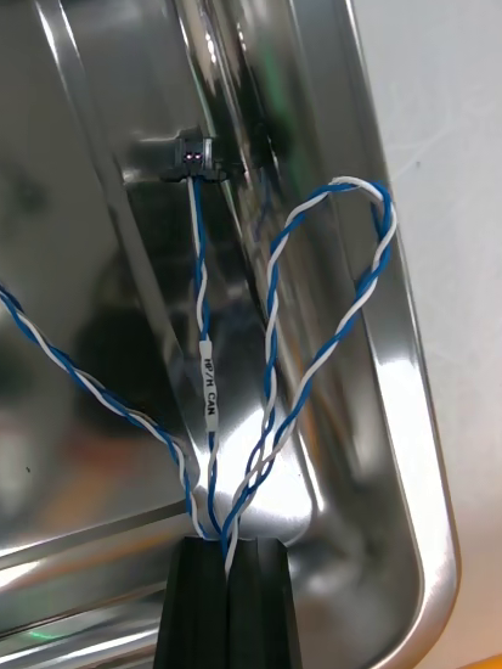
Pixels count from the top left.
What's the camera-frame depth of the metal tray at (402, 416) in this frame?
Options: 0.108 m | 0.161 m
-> 0.108 m
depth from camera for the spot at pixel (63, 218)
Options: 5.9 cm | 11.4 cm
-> 11.4 cm
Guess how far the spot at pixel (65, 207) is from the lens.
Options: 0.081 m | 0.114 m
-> 0.114 m
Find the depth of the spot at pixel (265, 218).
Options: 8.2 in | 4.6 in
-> 4.6 in
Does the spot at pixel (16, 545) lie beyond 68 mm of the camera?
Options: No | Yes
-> Yes
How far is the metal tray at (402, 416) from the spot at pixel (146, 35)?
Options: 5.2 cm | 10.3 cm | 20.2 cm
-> 10.3 cm
